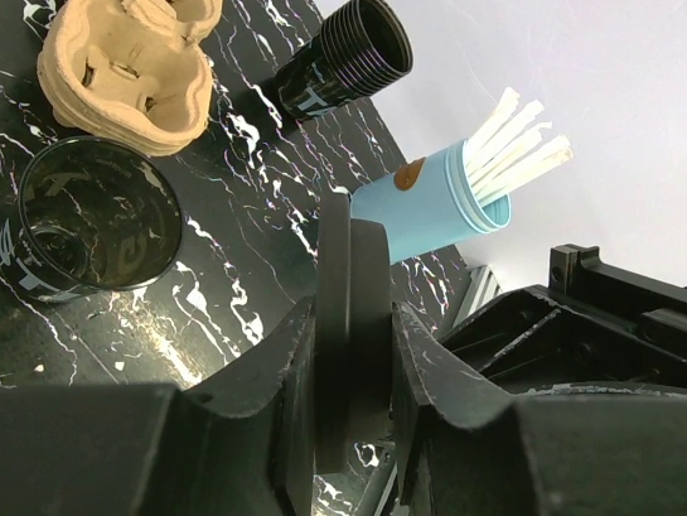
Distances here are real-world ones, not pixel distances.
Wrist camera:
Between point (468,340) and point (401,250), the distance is 16 in.
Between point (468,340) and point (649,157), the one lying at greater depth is point (649,157).
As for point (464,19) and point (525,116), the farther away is point (464,19).
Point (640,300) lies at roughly 6 in from the camera.
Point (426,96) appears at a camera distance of 28 in.
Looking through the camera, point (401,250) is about 23 in away.
